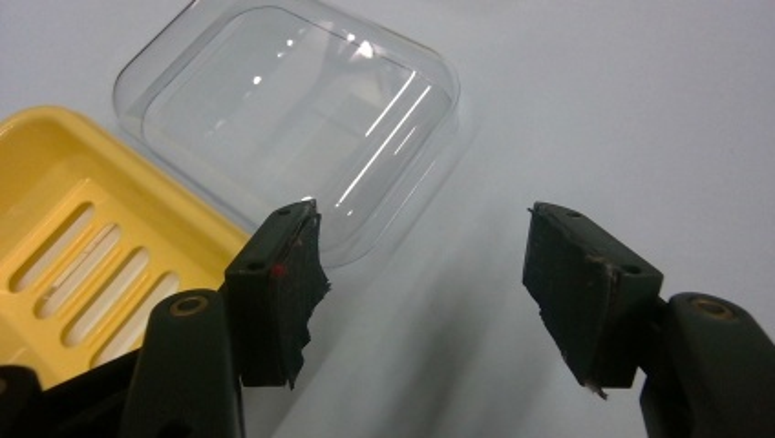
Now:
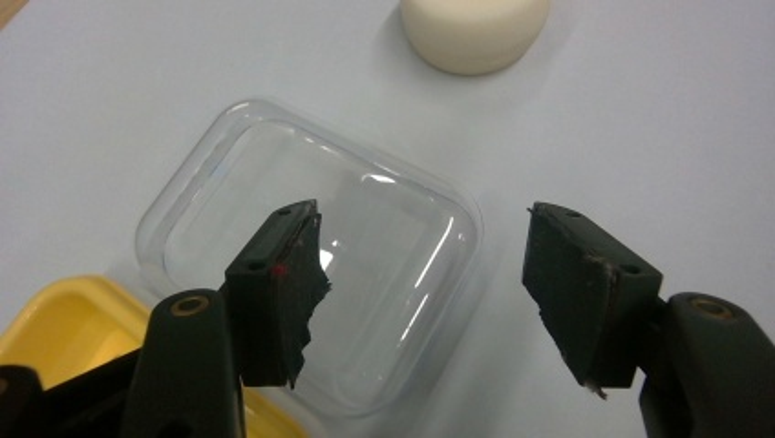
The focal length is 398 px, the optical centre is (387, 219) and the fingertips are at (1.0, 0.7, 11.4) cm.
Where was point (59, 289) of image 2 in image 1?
[39, 114]
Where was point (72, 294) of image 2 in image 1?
[52, 122]
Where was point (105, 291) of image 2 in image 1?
[88, 128]
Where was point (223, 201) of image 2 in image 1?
[209, 76]
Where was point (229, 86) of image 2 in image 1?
out of view
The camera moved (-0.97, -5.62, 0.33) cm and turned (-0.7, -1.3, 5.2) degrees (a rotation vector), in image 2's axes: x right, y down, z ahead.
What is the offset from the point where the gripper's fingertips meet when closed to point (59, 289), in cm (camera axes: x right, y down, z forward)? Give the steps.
In image 1: (39, 114)
Lens distortion: small
With the camera's turn undone = (39, 114) rotated by (0.7, 1.3, -5.2) degrees = (46, 142)
Shift in y = 142 - 289 = -147 px
Pixels from centre = 142 - 219 = -77 px
Depth = (focal length * move down - pixels from centre * move ahead) / shift = (398 * (-5.62) - (-77) * 0.33) / (-147) = (-2236.76 - (-25.41)) / (-147) = -2211.35 / (-147) = 15.0 cm
Right of the camera: about -12.5 cm
Down from the camera: about 2.7 cm
Offset = (right, down, depth) - fingertips = (-12.5, 2.7, 15.0) - (1.0, 0.7, 11.4) = (-13.5, 2.0, 3.6) cm
Would closing now pinch that exact spot? no
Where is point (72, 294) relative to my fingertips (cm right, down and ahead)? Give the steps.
In image 1: (52, 122)
Lens distortion: small
With the camera's turn undone = (52, 122) rotated by (0.7, 1.3, -5.2) degrees = (59, 149)
Shift in y = 149 - 294 = -145 px
Pixels from centre = 149 - 219 = -70 px
Depth = (focal length * move down - pixels from centre * move ahead) / shift = (398 * (-5.62) - (-70) * 0.33) / (-145) = (-2236.76 - (-23.1)) / (-145) = -2213.66 / (-145) = 15.3 cm
Right of the camera: about -12.3 cm
Down from the camera: about 2.9 cm
Offset = (right, down, depth) - fingertips = (-12.3, 2.9, 15.3) - (1.0, 0.7, 11.4) = (-13.3, 2.2, 3.9) cm
Would closing now pinch that exact spot? no
